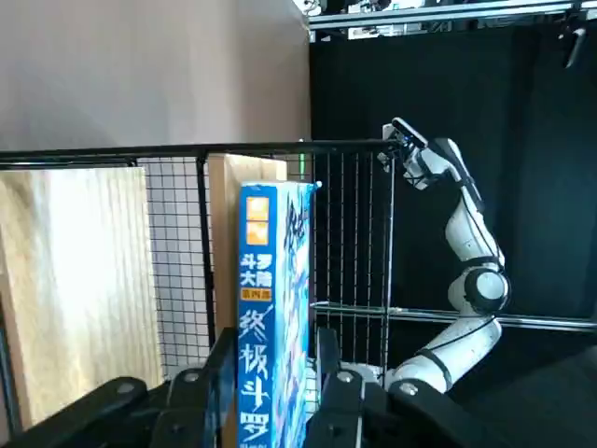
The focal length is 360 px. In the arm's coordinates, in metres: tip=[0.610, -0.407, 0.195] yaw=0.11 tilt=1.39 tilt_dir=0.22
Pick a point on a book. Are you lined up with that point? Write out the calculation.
Book: pixel (274, 214)
Going straight down, the gripper lands at: (278, 346)
Error right in the picture: about -0.009 m
Error up in the picture: about 0.056 m
Picture right, in the arm's axes = (cos(yaw), sin(yaw)) = (cos(0.11), sin(0.11)) = (0.994, 0.110)
Picture up, in the arm's axes = (-sin(yaw), cos(yaw)) = (-0.110, 0.994)
Move = error right * picture right + error up * picture up = -0.009 * (0.994, 0.110) + 0.056 * (-0.110, 0.994) = (-0.015, 0.055) m
Goal = tip + move = (0.610, -0.407) + (-0.015, 0.055) = (0.595, -0.352) m
Distance to move = sqrt((-0.015)^2 + 0.055^2) = 0.057 m
Lined up (within 0.02 m)? 0.057 >= 0.02, so no
